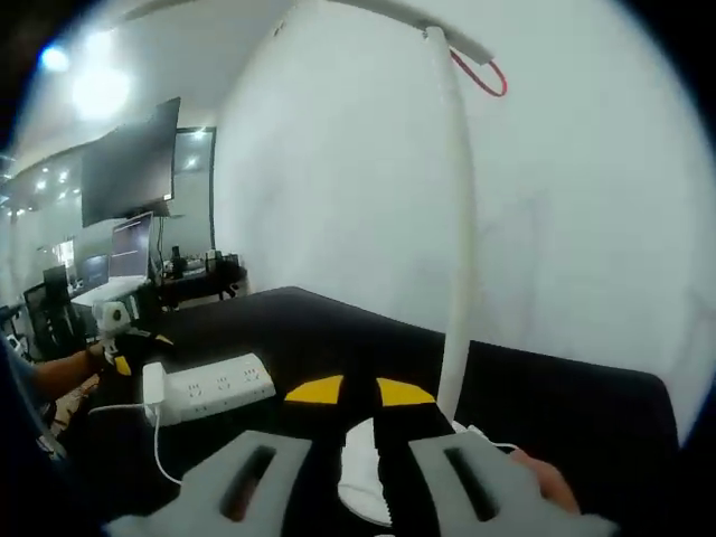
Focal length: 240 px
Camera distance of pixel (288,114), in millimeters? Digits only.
831
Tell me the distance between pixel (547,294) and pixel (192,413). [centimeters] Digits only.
56.1
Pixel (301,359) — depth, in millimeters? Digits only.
387
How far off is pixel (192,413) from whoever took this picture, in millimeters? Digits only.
205
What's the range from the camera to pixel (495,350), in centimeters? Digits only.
36.3
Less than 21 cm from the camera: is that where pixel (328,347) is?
No.
